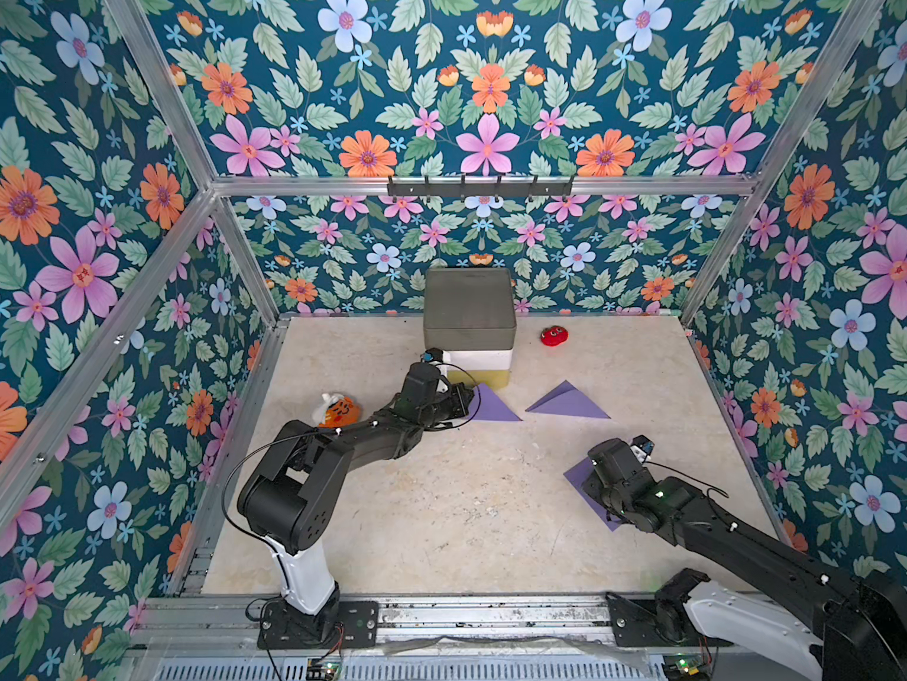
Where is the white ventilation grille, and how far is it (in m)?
(588, 673), 0.712 m
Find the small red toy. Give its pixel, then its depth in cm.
(556, 335), 114.1 cm
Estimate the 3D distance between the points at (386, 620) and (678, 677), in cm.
49.6
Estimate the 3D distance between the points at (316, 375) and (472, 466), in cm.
46.3
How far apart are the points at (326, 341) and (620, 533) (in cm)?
84.8
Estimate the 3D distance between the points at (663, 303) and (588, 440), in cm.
51.7
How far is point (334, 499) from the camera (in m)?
0.52
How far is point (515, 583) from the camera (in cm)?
80.0
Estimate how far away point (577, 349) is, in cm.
116.4
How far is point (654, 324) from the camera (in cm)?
123.1
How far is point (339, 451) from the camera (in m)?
0.51
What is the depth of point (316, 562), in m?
0.59
